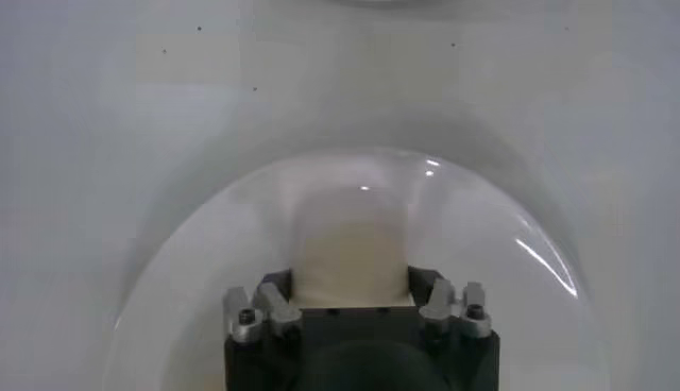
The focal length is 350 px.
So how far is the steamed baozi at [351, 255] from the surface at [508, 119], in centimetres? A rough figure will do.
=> It comes to 16 centimetres.
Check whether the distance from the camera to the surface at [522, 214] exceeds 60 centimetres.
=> no
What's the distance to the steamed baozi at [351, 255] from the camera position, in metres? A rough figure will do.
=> About 0.23 metres.
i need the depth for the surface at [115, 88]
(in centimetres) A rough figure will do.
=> It's 24 centimetres away.
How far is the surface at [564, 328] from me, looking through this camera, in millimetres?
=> Roughly 239 millimetres from the viewpoint.
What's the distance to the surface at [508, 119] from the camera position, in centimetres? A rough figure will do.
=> Approximately 27 centimetres.
